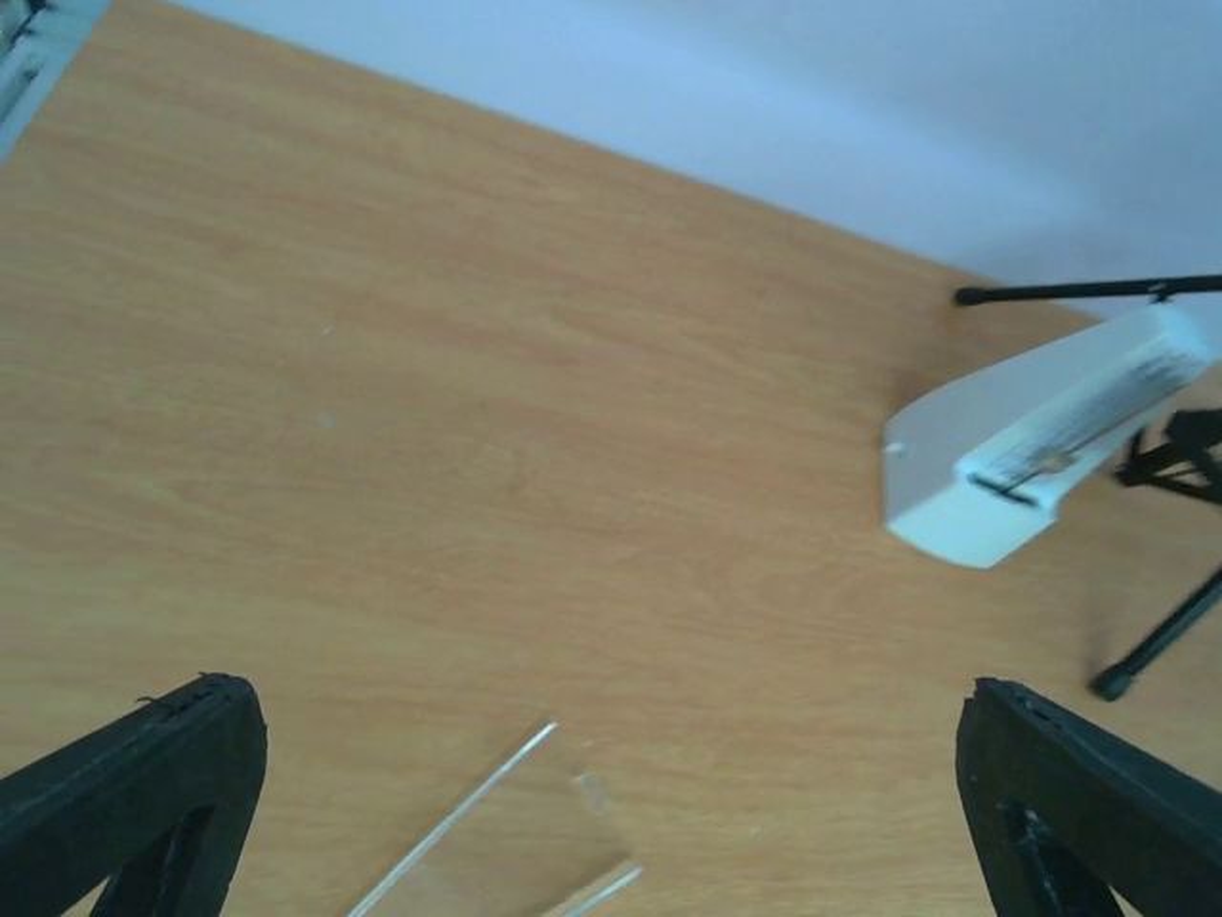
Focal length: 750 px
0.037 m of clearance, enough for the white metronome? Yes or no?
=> No
